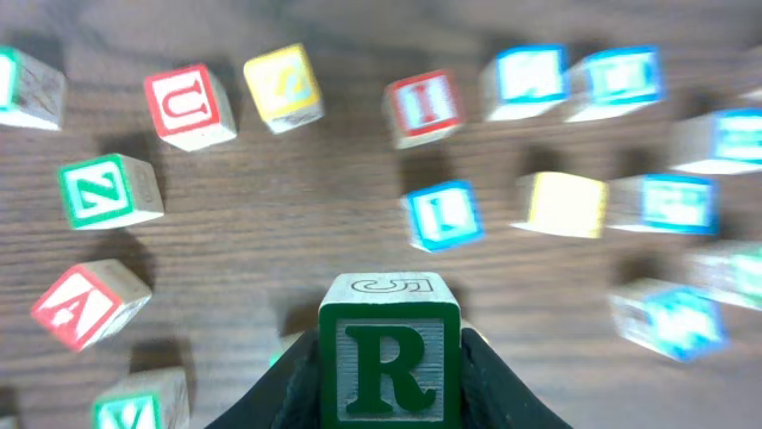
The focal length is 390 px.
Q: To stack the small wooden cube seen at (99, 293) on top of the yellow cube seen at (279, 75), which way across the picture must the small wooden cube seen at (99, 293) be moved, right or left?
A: Right
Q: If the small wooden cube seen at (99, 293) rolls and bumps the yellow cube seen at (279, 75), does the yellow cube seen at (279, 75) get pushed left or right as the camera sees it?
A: Right
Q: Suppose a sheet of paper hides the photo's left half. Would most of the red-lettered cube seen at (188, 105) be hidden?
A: Yes
